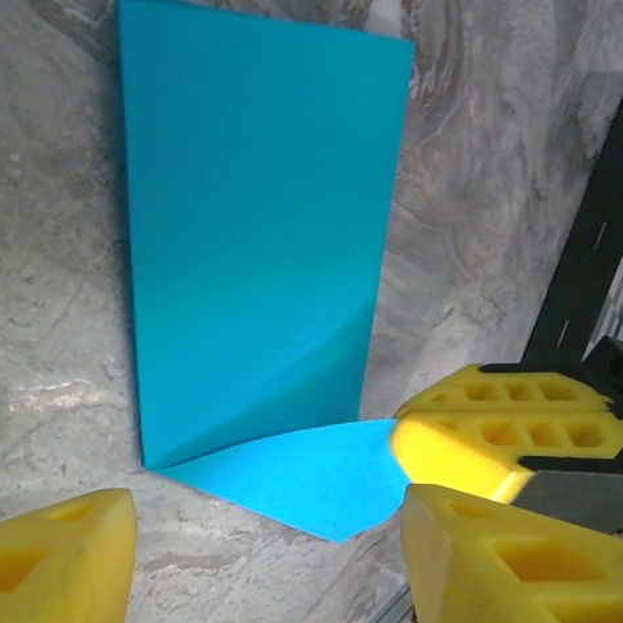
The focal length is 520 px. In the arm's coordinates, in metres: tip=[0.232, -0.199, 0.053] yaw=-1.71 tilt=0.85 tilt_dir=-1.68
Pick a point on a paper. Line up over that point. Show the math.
Paper: at (265, 122)
Spot straight below the gripper: (123, 420)
Error right in the image ≈ 0.044 m
Error up in the image ≈ 0.063 m
Image right, in the arm's axes = (cos(yaw), sin(yaw)) = (cos(-1.71), sin(-1.71)) = (-0.139, -0.990)
Image up, in the arm's axes = (-sin(yaw), cos(yaw)) = (0.990, -0.139)
Move = error right × image right + error up × image up = 0.044 × (-0.139, -0.990) + 0.063 × (0.990, -0.139) = (0.056, -0.052) m
Goal = tip + move = (0.232, -0.199) + (0.056, -0.052) = (0.288, -0.251) m
Length of the move = √(0.056² + (-0.052)²) = 0.076 m
Already lined up (within 0.02 m)? 0.076 ≥ 0.02, so no
